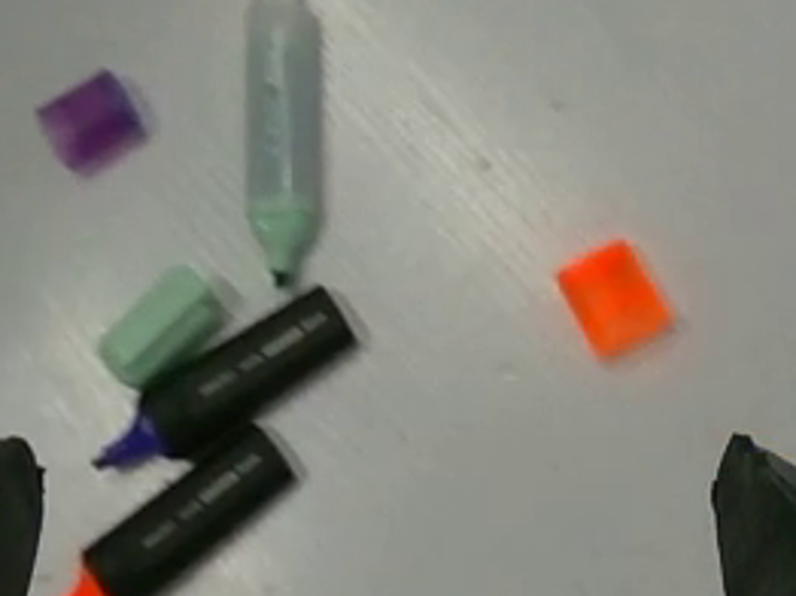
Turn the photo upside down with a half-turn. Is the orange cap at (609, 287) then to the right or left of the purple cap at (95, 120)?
Left
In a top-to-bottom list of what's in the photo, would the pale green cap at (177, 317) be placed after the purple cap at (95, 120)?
Yes
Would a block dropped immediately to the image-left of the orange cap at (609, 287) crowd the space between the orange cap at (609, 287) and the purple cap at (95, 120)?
Yes
